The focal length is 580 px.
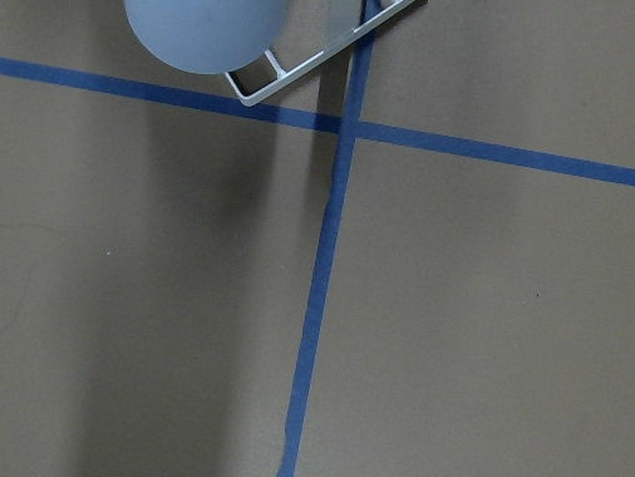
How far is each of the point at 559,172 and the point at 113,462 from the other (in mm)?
309

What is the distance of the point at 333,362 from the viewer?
0.335 m

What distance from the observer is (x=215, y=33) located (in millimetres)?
247

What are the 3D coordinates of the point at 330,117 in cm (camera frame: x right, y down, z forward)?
(0.8, -7.1, 34.2)

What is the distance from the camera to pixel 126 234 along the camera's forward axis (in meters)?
0.337

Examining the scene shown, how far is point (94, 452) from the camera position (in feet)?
1.082

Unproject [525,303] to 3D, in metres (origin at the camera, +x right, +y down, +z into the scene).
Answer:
(0.120, 0.038, 0.338)

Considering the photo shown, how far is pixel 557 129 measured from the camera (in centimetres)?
34.4

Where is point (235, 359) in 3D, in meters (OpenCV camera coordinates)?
(-0.048, 0.071, 0.334)

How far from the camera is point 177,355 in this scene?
1.094ft

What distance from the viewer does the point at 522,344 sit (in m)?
0.337

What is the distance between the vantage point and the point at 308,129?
0.342 metres

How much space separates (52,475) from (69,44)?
253 mm

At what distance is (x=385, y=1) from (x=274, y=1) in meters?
0.117

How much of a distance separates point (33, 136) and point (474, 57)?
26.4 cm

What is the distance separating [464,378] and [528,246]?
0.279 ft

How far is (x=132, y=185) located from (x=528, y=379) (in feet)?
0.844

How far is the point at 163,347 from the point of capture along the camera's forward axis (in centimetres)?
33.4
